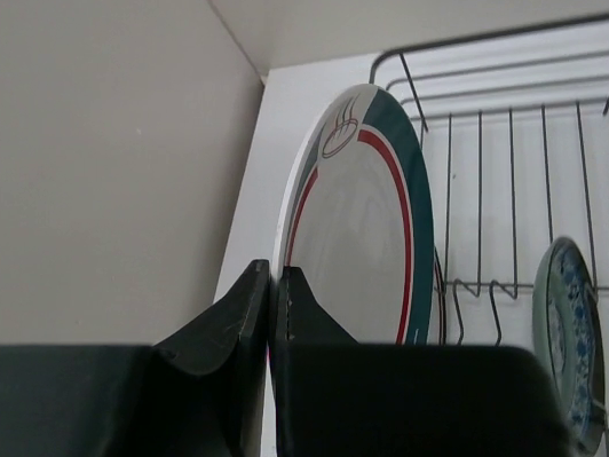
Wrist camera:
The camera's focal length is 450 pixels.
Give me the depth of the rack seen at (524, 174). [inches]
18.0 in

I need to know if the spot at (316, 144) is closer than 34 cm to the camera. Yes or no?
yes

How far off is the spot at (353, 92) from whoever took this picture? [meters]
0.178 m

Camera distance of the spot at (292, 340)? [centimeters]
8.2 cm

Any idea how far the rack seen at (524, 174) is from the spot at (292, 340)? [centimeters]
44.3 cm

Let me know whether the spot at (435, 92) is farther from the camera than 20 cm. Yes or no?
yes

